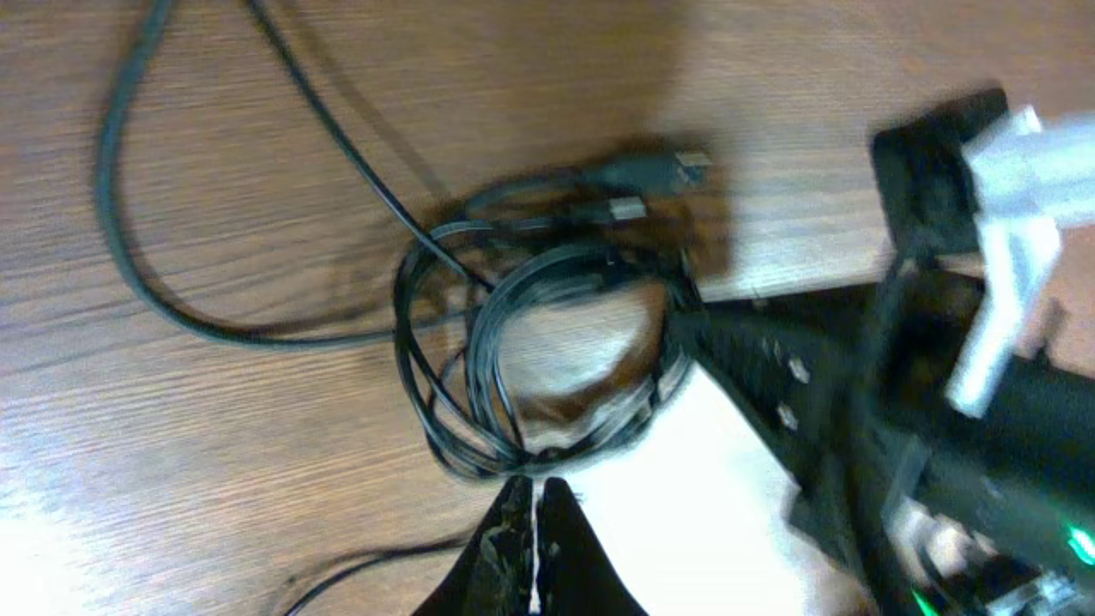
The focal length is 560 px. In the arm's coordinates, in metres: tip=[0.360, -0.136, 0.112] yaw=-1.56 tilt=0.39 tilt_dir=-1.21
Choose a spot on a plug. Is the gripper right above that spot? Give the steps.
Plug: pixel (662, 173)
Where the gripper would land: (427, 299)
Error right in the picture ≈ 0.092 m
Error up in the picture ≈ 0.044 m
Picture right, in the arm's axes = (cos(yaw), sin(yaw)) = (cos(-1.56), sin(-1.56)) = (0.011, -1.000)
Picture up, in the arm's axes = (-sin(yaw), cos(yaw)) = (1.000, 0.011)
Move = error right * picture right + error up * picture up = 0.092 * (0.011, -1.000) + 0.044 * (1.000, 0.011) = (0.045, -0.092) m
New position = tip + move = (0.360, -0.136) + (0.045, -0.092) = (0.405, -0.228) m
Distance to move = sqrt(0.045^2 + (-0.092)^2) = 0.102 m
Lined up (within 0.02 m)? 0.102 >= 0.02, so no
